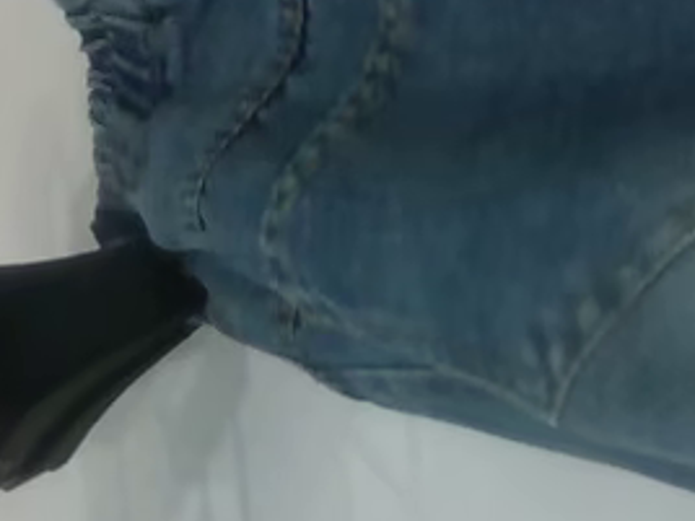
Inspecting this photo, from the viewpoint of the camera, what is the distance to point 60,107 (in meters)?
0.62

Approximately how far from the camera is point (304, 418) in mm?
465

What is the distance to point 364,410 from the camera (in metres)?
0.43

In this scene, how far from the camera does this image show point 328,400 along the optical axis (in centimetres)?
45.3

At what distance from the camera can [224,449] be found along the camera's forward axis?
1.688 ft

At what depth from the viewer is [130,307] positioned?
0.45 m

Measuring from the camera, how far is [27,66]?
2.127 ft

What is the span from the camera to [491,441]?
0.38 meters

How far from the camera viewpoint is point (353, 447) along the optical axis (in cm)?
44.1
